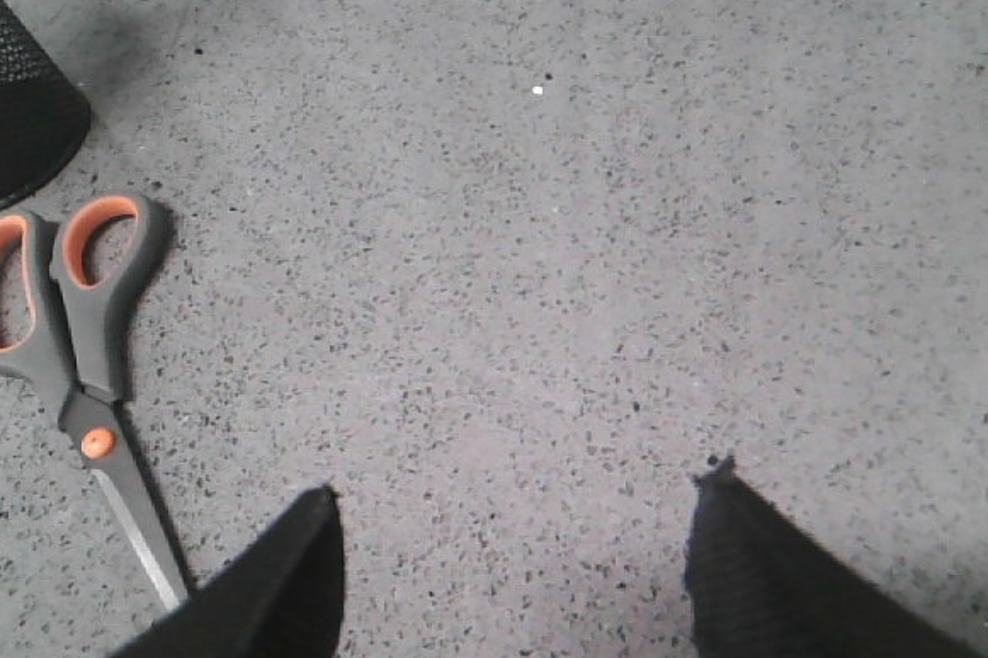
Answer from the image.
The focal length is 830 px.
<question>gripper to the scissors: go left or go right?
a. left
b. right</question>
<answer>a</answer>
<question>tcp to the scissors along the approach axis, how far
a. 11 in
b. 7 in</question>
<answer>b</answer>
